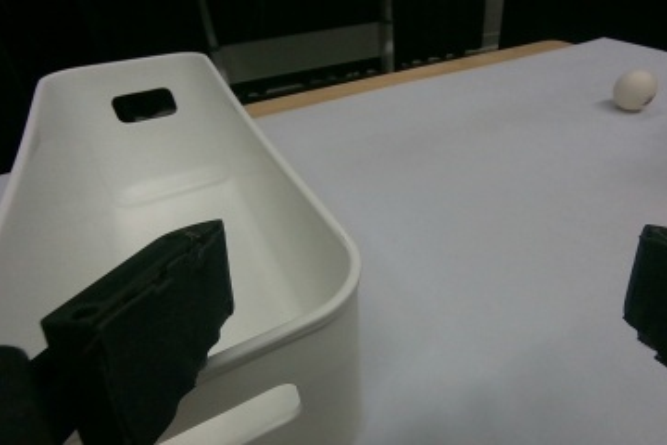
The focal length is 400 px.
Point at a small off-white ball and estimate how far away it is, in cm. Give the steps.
Pixel: (634, 91)
Edge pixels: (635, 71), (635, 110)
Apparent span = 110 - 71 = 39 px
Physical span ≈ 3.8 cm
Depth = focal length × physical span / apparent span = 400 × 3.8 / 39 = 39.0 cm
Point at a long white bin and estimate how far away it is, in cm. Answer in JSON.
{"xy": [117, 180], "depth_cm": 29.5}
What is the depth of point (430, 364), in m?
0.194
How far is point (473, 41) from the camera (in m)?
2.296
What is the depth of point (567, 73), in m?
0.517
